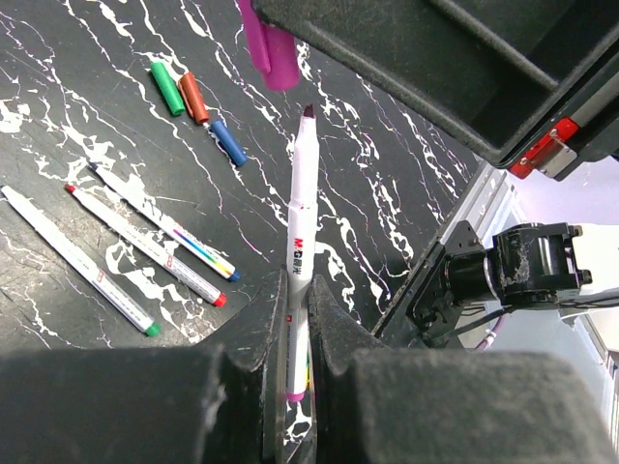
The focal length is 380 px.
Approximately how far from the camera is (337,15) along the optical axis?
90 mm

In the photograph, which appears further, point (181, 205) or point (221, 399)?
point (181, 205)

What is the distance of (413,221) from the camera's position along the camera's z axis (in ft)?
1.561

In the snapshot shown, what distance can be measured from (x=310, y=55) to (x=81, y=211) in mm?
304

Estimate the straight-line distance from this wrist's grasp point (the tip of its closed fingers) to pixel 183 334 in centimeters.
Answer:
16.0

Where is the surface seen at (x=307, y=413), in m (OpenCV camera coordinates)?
(0.003, 0.151, 0.319)

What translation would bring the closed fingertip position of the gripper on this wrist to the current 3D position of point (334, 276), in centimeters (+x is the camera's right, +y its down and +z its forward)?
(3.2, 2.3, 22.5)

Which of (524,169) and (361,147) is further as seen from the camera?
(361,147)

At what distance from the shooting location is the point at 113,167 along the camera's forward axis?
0.271m

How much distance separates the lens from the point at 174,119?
0.309m

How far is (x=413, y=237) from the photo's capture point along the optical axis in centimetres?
46.8

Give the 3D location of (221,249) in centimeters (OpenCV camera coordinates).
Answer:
(-6.6, 1.2, 30.8)

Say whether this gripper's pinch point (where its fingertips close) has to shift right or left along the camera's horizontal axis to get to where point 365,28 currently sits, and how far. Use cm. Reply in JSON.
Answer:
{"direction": "right", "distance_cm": 1.7}

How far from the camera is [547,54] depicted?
100mm

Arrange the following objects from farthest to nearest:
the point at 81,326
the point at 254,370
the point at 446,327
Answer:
the point at 446,327, the point at 81,326, the point at 254,370

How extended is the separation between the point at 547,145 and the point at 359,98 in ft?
1.276

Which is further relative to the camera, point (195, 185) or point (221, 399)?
point (195, 185)

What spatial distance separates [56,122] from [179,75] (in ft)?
0.356

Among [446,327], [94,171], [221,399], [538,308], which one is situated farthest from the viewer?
[446,327]

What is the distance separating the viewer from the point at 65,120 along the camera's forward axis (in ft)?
0.850

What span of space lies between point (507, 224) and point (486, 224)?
0.233 ft

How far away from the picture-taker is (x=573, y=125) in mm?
103

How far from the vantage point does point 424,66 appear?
101 millimetres

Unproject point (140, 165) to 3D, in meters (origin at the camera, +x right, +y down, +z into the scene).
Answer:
(-0.122, -0.052, 0.284)

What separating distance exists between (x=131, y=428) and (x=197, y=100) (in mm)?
320

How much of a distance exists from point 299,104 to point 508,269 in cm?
28.0

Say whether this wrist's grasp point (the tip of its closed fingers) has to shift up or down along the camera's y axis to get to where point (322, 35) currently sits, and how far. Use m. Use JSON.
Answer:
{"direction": "up", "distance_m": 0.067}
